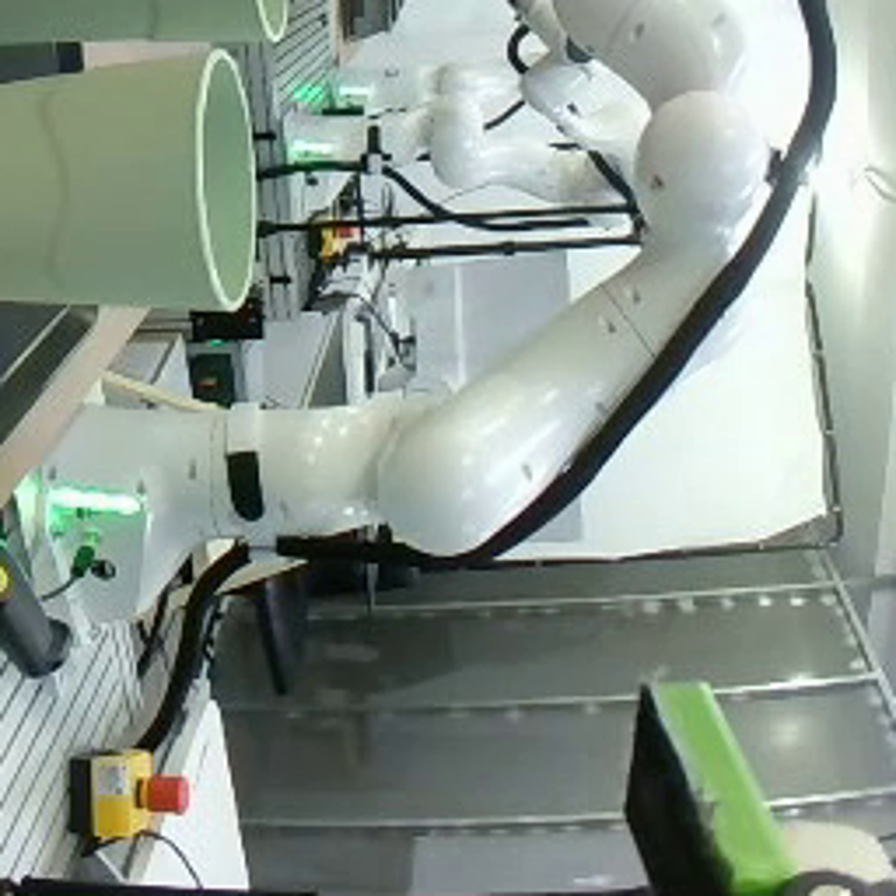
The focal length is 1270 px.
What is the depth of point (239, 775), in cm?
417.1
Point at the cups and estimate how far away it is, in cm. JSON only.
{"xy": [26, 173], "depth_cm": 38.4}
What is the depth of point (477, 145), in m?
2.664
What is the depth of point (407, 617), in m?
4.952
